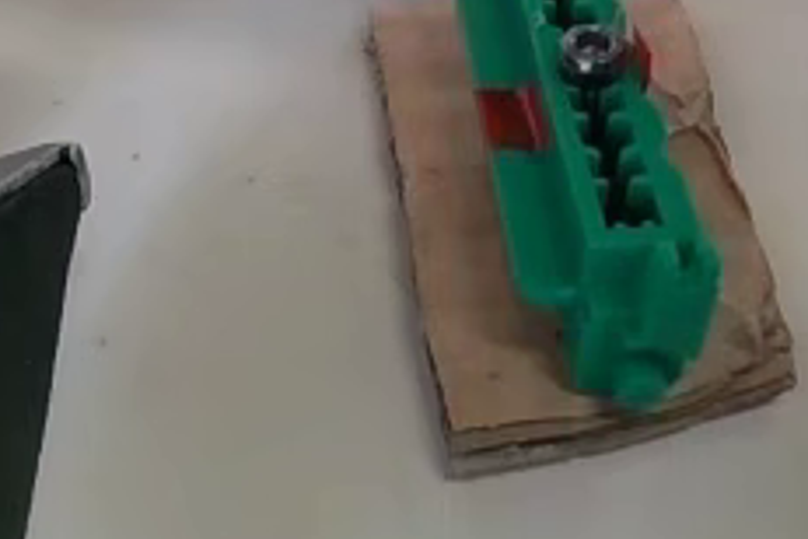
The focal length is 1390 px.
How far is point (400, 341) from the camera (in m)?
0.108
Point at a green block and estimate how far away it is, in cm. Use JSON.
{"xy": [610, 250], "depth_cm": 9.3}
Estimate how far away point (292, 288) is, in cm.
11.2
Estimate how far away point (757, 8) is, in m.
0.137
